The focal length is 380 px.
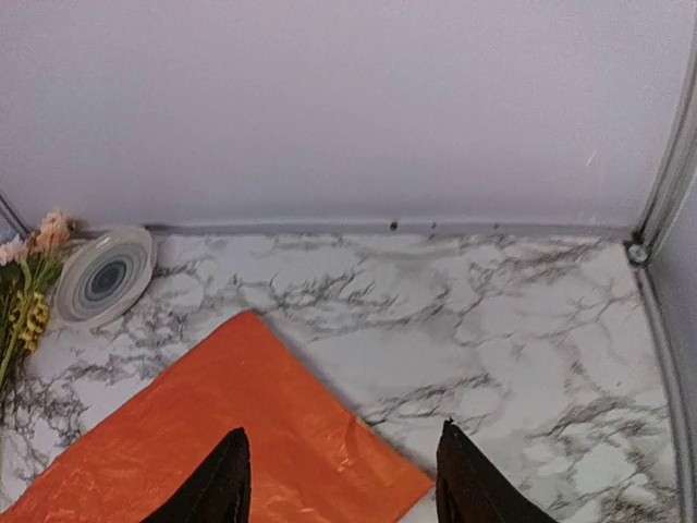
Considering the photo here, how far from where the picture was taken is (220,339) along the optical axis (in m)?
0.38

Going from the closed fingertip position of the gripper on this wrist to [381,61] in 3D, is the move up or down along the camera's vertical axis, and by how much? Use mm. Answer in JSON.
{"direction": "up", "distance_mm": 238}

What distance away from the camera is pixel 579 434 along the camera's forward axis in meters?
0.24

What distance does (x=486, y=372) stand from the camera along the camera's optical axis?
302 millimetres

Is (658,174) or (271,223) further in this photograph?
(271,223)

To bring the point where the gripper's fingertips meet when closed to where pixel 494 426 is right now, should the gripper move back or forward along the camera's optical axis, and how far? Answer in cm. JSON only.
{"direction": "forward", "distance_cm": 17.3}

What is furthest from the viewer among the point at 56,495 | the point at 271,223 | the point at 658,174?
the point at 271,223

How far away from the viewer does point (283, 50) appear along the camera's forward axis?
330mm

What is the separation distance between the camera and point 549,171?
0.36 meters

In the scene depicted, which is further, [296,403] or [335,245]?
[335,245]

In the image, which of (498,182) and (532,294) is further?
(498,182)

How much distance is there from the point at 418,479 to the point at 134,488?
0.26 metres

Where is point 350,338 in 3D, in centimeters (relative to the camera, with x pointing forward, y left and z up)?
(35.4, -1.0, -7.6)

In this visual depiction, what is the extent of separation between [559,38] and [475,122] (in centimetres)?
12.3

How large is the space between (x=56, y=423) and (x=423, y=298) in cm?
45.6

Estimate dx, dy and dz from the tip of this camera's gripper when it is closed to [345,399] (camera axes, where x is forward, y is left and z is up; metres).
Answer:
(0.218, -0.004, -0.070)

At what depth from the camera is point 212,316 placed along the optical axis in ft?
1.33

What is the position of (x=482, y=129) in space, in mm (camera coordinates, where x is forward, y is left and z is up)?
(349, -146, 132)

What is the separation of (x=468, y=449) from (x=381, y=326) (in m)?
0.28

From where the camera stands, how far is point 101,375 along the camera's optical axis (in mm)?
374

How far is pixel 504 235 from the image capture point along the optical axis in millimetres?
402

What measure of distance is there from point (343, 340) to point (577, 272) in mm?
258

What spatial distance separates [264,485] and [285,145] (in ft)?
1.14

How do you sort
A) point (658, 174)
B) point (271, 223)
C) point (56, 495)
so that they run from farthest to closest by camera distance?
point (271, 223), point (658, 174), point (56, 495)

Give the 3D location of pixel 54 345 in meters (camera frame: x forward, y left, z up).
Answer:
(0.421, 0.406, -0.124)

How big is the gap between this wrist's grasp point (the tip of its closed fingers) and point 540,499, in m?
0.23

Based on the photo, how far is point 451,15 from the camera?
273 mm
